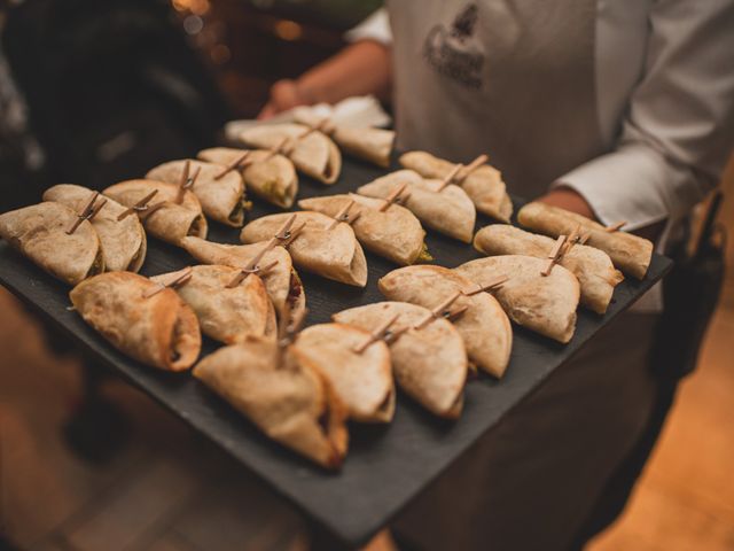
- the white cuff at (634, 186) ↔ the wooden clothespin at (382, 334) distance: 271 millimeters
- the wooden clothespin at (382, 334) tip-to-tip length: 36 millimeters
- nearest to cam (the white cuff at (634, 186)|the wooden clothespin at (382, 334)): The wooden clothespin
